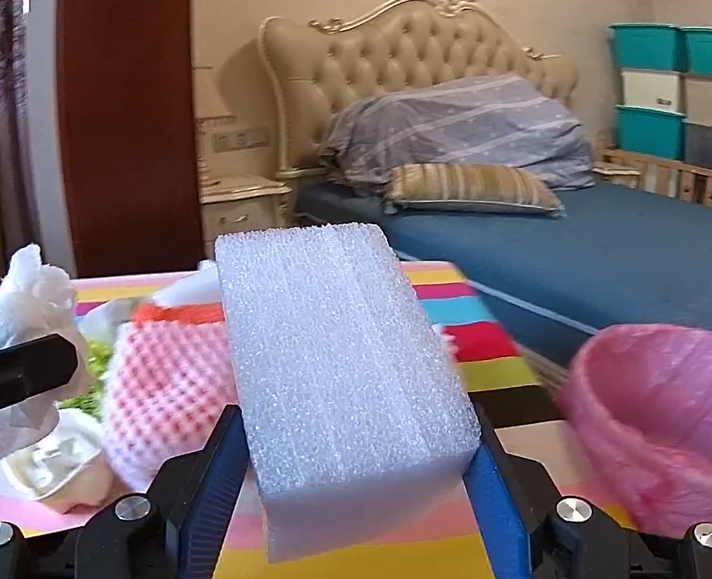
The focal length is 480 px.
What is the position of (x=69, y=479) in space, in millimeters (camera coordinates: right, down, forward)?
(-156, 102, 212)

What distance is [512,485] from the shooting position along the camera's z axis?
8.2 cm

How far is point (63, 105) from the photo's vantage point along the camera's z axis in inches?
28.04

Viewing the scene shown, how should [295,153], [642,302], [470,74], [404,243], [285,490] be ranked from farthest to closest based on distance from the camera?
[470,74] > [295,153] > [404,243] > [642,302] > [285,490]

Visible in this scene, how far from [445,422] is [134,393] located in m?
0.21

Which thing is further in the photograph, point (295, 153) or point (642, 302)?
point (295, 153)

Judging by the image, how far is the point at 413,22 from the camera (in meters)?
2.12

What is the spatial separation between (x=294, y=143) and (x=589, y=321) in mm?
1602

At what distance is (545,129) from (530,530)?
7.160 ft

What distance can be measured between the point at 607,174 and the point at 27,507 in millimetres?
3363

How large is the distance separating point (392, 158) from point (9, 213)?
153.7cm

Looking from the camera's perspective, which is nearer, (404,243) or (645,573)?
(645,573)

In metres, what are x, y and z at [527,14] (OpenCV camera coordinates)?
(1.085, -1.753, 2.549)

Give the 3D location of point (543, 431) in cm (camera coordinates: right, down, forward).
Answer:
(12.5, 9.3, 29.2)

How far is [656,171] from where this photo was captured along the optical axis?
284.0 cm

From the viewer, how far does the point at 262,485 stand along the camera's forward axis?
0.295 feet

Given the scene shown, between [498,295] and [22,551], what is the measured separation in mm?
1082

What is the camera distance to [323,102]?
203.7cm

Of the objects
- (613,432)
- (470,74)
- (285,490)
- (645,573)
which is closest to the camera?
(645,573)

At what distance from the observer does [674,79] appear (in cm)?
250.3

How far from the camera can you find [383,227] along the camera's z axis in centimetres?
148.4

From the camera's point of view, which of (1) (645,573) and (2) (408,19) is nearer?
(1) (645,573)

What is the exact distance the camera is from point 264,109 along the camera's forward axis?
80.32 inches
